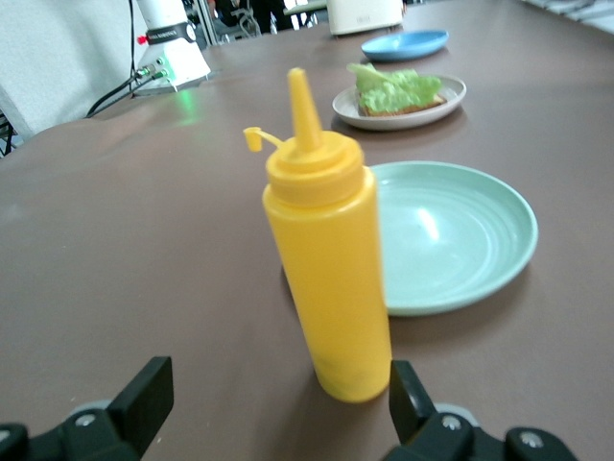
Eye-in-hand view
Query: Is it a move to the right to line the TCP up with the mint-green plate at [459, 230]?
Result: yes
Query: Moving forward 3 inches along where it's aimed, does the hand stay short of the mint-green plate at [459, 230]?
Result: yes
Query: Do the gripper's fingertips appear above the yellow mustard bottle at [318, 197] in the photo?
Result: no
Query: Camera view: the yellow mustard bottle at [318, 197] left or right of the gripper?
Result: right
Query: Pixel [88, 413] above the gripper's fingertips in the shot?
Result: no
